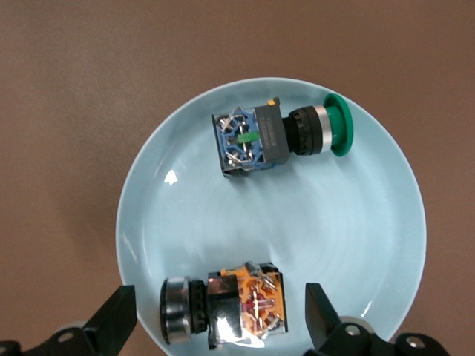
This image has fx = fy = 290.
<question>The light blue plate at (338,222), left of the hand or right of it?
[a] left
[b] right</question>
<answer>b</answer>
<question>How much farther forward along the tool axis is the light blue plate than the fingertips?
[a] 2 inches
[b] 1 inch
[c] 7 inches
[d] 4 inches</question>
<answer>b</answer>
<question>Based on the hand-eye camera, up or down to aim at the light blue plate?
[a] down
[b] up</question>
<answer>b</answer>
